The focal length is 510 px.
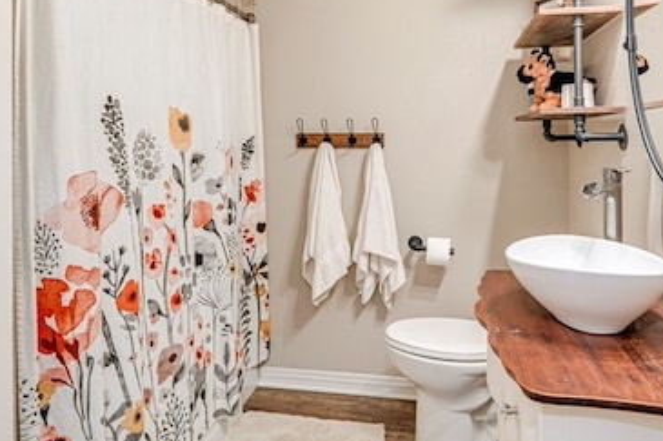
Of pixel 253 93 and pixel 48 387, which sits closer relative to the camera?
pixel 48 387

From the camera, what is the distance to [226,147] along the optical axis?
215cm

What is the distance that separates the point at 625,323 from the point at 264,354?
5.96ft

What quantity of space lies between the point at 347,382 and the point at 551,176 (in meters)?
1.40

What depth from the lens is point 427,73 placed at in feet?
7.76

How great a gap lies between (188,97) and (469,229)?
55.7 inches

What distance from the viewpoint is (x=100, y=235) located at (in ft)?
4.61

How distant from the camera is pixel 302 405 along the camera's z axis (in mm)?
2548

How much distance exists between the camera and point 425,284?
98.9 inches

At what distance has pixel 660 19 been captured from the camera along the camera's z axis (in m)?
1.24

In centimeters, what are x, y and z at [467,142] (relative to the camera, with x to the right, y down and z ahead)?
(65, -38, 237)

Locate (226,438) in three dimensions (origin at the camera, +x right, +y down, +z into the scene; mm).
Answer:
(-442, 899, 2281)

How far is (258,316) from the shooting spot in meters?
2.58

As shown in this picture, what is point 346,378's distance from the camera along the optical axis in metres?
2.64

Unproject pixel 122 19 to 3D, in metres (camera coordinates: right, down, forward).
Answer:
(-0.62, -0.60, 1.46)

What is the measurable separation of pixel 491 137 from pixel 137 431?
1.82m

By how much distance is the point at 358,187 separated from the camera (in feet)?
8.26

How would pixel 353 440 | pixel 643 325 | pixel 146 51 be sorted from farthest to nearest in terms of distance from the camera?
pixel 353 440 → pixel 146 51 → pixel 643 325

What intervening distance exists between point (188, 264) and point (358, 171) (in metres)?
0.99

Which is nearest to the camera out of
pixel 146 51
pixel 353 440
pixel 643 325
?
pixel 643 325

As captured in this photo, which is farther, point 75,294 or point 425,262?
point 425,262

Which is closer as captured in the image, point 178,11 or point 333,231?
point 178,11

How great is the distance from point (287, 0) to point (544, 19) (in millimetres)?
1285
